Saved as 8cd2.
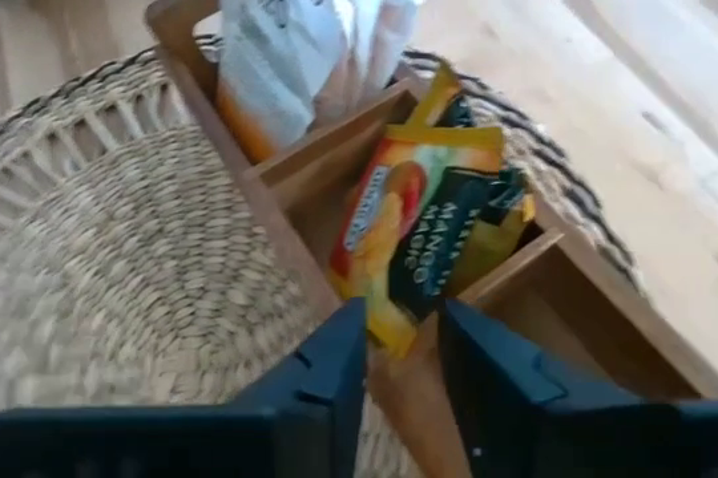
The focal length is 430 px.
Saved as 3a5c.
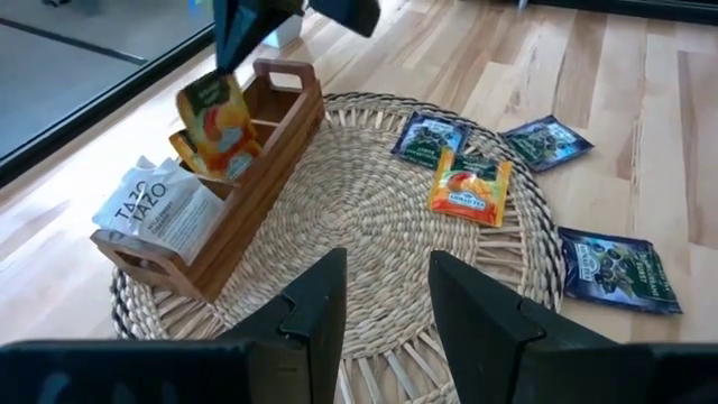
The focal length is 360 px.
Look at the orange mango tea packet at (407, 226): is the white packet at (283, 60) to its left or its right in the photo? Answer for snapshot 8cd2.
left

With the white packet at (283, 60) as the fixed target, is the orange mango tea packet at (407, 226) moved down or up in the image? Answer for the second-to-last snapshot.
up

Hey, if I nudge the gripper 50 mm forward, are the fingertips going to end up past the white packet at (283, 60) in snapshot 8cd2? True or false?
false

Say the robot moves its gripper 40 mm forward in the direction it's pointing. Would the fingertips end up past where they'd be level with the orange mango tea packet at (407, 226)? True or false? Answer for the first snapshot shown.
true

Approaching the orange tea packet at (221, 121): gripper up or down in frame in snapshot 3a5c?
up

